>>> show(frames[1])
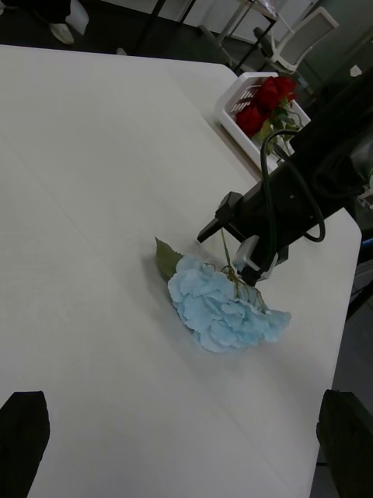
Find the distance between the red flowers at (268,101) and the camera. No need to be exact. The red flowers at (268,101) lie at roughly 73 centimeters from the camera.
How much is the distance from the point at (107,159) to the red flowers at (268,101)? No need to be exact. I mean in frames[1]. The real-world distance between the point at (107,159) and the red flowers at (268,101) is approximately 48 centimeters.
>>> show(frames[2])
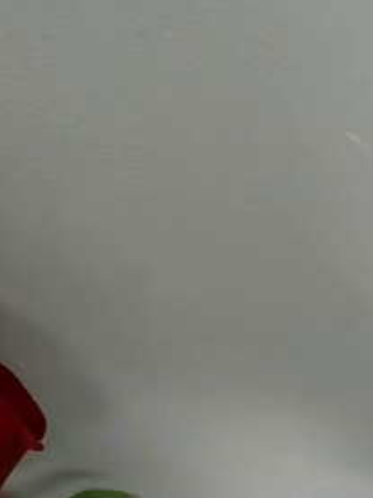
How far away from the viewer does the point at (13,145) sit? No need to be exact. The image puts the point at (13,145) at a depth of 11 centimeters.
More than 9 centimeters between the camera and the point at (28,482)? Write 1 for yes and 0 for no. 1
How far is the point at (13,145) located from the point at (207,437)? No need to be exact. The segment joining the point at (13,145) and the point at (207,437) has a length of 6 centimeters.
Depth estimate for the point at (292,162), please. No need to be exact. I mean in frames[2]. From the lens, the point at (292,162) is about 11 centimeters away.
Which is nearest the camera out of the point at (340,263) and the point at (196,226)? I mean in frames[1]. Comparing how far the point at (340,263) and the point at (196,226) are from the camera, the nearer is the point at (196,226).
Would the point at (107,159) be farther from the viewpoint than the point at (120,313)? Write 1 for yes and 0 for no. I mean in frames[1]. 1
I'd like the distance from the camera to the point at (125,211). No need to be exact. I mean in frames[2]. The camera depth at the point at (125,211) is 11 centimeters.
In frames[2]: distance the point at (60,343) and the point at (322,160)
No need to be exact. The straight-line distance between the point at (60,343) and the point at (322,160) is 5 centimeters.
